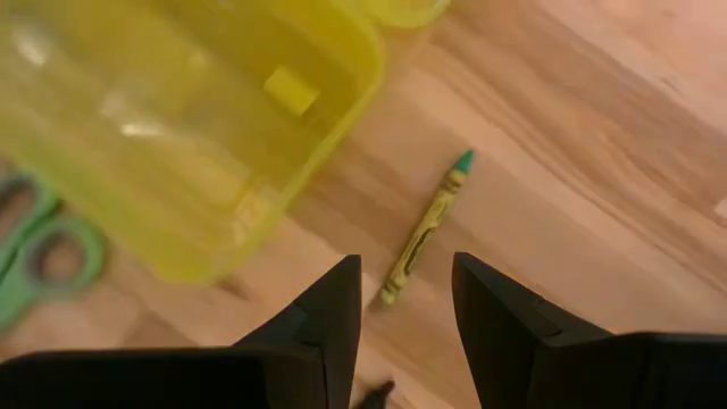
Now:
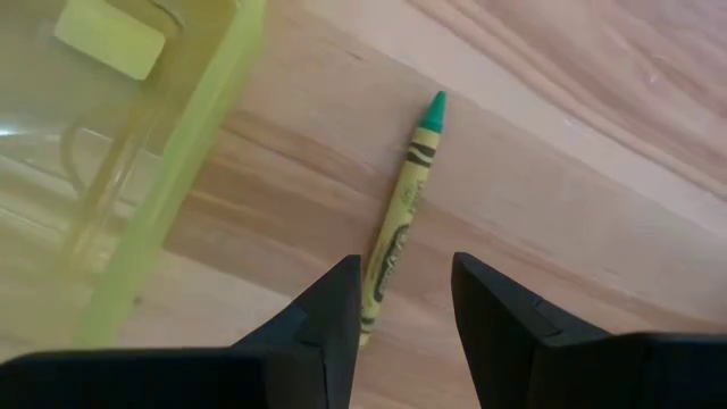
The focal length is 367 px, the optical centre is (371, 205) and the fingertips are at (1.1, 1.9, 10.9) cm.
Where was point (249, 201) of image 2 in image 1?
[340, 194]
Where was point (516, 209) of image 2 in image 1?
[511, 234]
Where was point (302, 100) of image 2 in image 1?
[383, 140]
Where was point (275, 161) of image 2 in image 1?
[361, 173]
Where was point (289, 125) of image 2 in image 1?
[373, 153]
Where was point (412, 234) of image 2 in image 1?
[436, 236]
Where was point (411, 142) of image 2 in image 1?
[446, 177]
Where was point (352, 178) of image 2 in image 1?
[405, 193]
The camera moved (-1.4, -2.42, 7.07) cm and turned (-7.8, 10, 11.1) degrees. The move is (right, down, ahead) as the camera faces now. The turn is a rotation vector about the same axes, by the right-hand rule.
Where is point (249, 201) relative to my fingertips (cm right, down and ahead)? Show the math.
In image 1: (340, 194)
Lens distortion: small
With the camera's turn undone = (340, 194) rotated by (7.8, -10, -11.1) degrees = (267, 155)
Shift in y = 155 - 201 = -46 px
Pixels from centre = 155 - 205 = -50 px
Depth = (focal length · move down - pixels from centre · move ahead) / shift = (367 · (-2.42) - (-50) · 7.07) / (-46) = (-888.14 - (-353.5)) / (-46) = -534.64 / (-46) = 11.6 cm
Right of the camera = (x - centre x) · depth / focal length = (249 - 371) · 11.6 / 367 = -3.9 cm
Down from the camera = (y - centre y) · depth / focal length = (201 - 205) · 11.6 / 367 = -0.1 cm
From the fingertips = (right, down, depth) - fingertips = (-3.9, -0.1, 11.6) - (1.1, 1.9, 10.9) = (-5.0, -2.0, 0.7) cm
Between the fingers? maybe
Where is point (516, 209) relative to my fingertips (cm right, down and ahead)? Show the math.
In image 1: (511, 234)
Lens distortion: small
With the camera's turn undone = (511, 234) rotated by (7.8, -10, -11.1) degrees = (440, 164)
Shift in x = 440 - 516 = -76 px
Pixels from centre = 440 - 371 = 69 px
Depth = (focal length · move right - pixels from centre · move ahead) / shift = (367 · (-1.4) - 69 · 7.07) / (-76) = (-513.8 - 487.83) / (-76) = -1001.63 / (-76) = 13.2 cm
Right of the camera = (x - centre x) · depth / focal length = (516 - 371) · 13.2 / 367 = 5.2 cm
Down from the camera = (y - centre y) · depth / focal length = (209 - 205) · 13.2 / 367 = 0.1 cm
From the fingertips = (right, down, depth) - fingertips = (5.2, 0.1, 13.2) - (1.1, 1.9, 10.9) = (4.1, -1.8, 2.3) cm
Between the fingers? no
